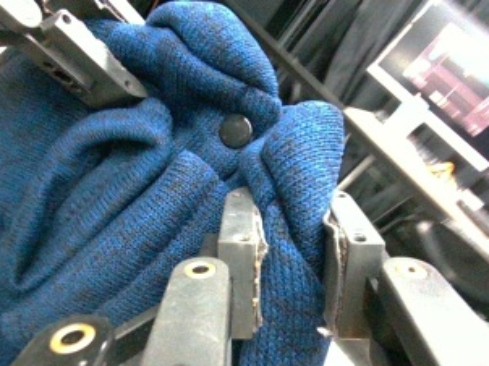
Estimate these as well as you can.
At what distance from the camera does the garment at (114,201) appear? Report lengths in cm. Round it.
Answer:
Approx. 12 centimeters.
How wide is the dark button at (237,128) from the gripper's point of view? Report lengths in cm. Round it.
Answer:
Approx. 1 centimeter.
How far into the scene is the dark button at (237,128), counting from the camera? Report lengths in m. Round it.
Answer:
Approx. 0.12 meters.
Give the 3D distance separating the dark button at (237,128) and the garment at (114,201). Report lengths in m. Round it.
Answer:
Approx. 0.05 meters.
